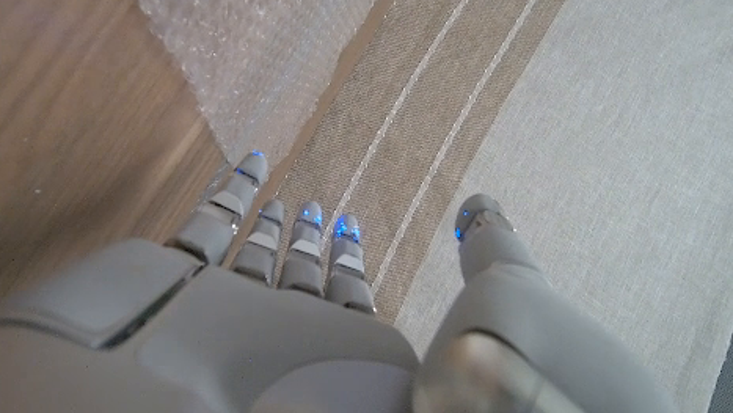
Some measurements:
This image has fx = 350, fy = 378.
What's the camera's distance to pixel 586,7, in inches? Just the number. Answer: 28.7
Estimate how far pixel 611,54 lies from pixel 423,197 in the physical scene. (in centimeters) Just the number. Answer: 46.9
